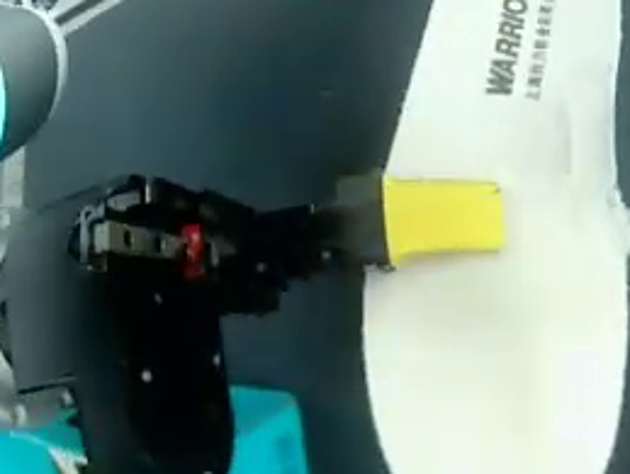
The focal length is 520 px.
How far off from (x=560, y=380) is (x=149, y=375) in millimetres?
128

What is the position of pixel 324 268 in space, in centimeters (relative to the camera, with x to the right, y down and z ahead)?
(0.3, 0.9, 15.2)

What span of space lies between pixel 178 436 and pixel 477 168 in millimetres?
129

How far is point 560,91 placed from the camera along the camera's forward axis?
0.152 metres

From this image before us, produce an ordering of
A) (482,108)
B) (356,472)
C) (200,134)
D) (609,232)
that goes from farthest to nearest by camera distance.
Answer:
(200,134) > (356,472) > (482,108) > (609,232)

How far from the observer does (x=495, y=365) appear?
145 mm

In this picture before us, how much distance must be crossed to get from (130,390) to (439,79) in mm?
137

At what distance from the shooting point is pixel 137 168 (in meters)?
0.472

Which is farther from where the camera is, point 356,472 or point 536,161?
point 356,472

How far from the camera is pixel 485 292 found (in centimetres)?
15.0

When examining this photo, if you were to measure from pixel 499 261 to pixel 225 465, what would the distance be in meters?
0.121

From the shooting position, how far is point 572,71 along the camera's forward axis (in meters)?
0.152

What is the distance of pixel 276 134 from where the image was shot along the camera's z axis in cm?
39.6

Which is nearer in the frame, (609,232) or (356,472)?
(609,232)

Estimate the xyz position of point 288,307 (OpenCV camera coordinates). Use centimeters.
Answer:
(-2.0, 5.2, 39.0)

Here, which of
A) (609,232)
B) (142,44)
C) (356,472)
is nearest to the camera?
(609,232)

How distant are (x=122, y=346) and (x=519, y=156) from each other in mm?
134

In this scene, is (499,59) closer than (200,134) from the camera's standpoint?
Yes

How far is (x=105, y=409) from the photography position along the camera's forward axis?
0.487 ft

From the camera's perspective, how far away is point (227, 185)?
0.418m

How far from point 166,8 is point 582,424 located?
19.84 inches

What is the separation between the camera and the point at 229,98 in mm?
420

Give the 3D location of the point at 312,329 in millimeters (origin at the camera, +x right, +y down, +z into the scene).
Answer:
(-2, 68, 380)
